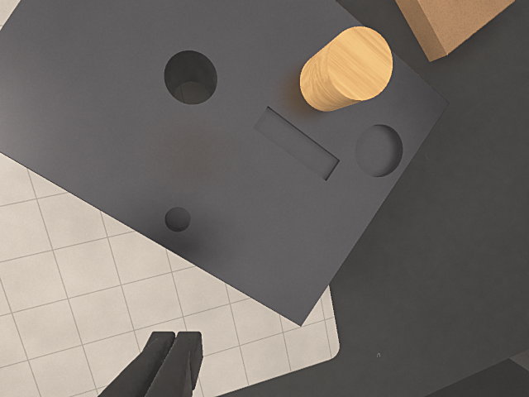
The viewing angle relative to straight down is 14 deg.
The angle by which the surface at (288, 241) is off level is 0 deg.
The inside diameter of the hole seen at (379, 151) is 3.2 centimeters.
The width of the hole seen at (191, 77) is 2.8 centimeters.
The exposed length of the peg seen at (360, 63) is 4.1 centimeters.
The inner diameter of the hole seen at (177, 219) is 1.4 centimeters.
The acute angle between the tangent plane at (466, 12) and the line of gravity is 90 deg.
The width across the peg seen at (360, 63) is 3.2 centimeters.
